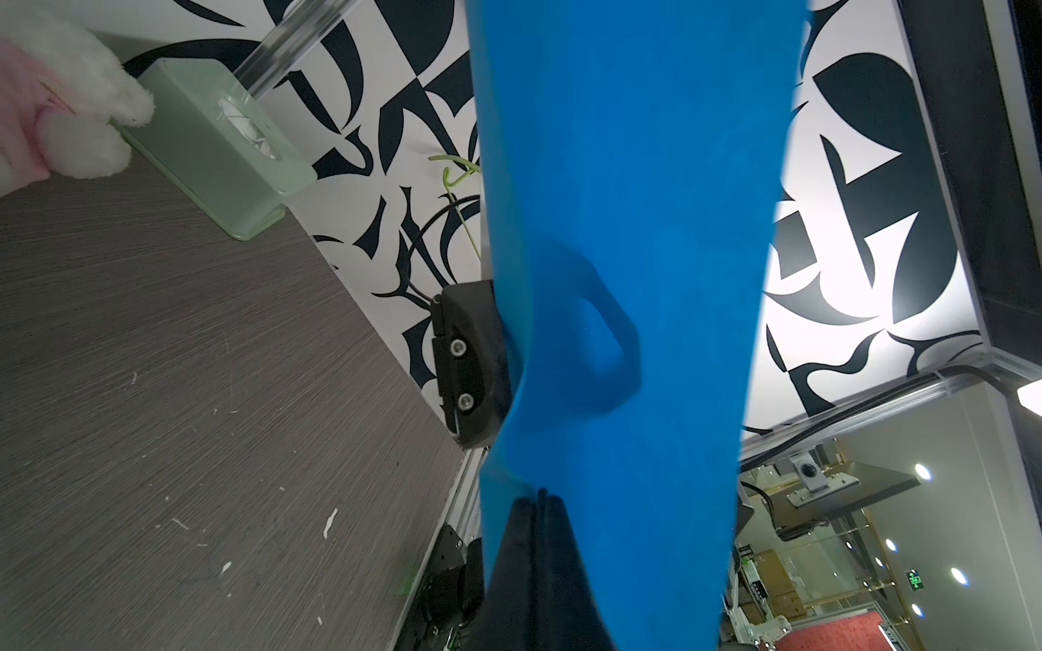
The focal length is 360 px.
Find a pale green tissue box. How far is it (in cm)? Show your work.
Pixel: (211, 141)
Endpoints: (176, 184), (254, 100)
Span in pixels = √((254 - 176)² + (184 - 100)²) = 115 px
Real span ≈ 15.4 cm
Distance = focal length · real span / span in pixels = 360 · 15.4 / 115 = 48.2 cm
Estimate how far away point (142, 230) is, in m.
0.42
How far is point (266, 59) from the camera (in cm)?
60.1
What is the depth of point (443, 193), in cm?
66.3
